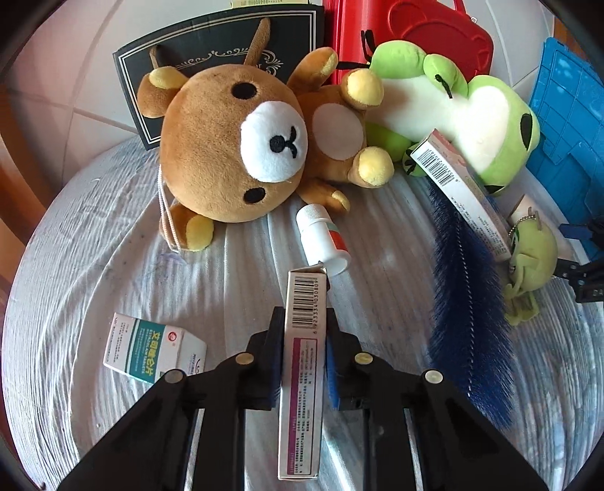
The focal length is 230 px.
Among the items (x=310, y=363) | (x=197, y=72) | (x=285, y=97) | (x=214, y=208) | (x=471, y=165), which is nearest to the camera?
(x=310, y=363)

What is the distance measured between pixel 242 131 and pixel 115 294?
169 millimetres

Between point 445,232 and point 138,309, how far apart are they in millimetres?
267

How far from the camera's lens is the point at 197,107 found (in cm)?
10.3

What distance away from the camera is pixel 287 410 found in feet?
0.26

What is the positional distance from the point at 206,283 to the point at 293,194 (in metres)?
0.11

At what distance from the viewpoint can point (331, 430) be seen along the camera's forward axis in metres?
0.10

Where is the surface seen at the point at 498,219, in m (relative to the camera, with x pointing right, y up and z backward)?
(0.182, 0.033, -0.154)

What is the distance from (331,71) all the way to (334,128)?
0.153 feet

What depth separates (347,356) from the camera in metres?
0.08

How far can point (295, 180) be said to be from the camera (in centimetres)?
14.9

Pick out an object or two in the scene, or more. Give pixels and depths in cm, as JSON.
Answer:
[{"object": "narrow carton", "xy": [304, 363], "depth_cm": 9.0}, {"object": "green-and-white box", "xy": [151, 351], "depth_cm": 9.9}, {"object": "white bottle", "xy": [323, 238], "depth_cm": 14.9}]

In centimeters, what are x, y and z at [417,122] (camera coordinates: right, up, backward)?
(11.5, 13.2, -18.0)

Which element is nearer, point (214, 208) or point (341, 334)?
point (341, 334)

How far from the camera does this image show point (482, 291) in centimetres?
14.0

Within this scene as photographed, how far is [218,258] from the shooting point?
170mm

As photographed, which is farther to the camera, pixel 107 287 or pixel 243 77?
pixel 107 287

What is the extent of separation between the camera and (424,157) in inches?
6.06
